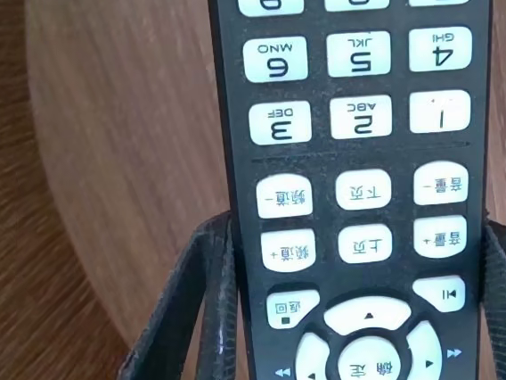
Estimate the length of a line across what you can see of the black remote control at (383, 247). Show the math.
Actual span: about 4.6 cm
Endpoints: (240, 247), (480, 247)
Apparent span = 480 - 240 = 240 px
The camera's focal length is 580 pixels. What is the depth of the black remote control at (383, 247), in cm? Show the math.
Depth = focal length * actual span / apparent span = 580 * 4.6 / 240 = 11.1 cm
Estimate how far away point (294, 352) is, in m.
0.114
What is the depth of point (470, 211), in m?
0.108
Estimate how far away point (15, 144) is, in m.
0.179
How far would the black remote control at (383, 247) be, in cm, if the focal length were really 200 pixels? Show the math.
Depth = focal length * actual span / apparent span = 200 * 4.6 / 240 = 3.8 cm
